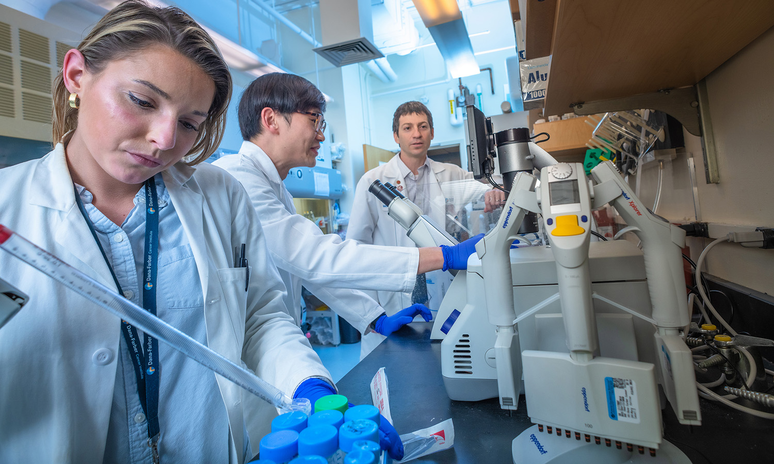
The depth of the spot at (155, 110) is 67 cm.
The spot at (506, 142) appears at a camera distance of 90 cm.
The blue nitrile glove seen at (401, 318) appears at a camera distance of 113 cm.
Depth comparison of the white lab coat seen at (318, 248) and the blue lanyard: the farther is the white lab coat.
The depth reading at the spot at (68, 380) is 62 cm.
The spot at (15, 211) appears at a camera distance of 64 cm.
